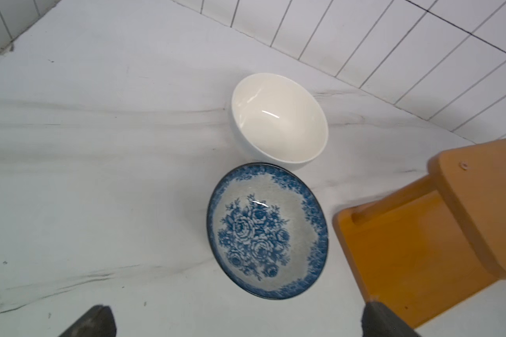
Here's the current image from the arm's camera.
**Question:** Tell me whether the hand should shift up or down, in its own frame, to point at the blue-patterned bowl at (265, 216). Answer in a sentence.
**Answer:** You'd move down.

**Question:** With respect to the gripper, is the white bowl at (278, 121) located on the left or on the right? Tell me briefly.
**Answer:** Right, judging by the image.

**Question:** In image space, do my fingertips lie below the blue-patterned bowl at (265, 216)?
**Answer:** Yes.

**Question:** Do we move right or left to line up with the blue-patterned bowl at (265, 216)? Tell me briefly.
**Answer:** Right for the blue-patterned bowl at (265, 216).

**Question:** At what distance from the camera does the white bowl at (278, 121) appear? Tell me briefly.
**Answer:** Somewhere near 0.349 meters.

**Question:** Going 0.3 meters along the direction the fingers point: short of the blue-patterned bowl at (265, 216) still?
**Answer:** no

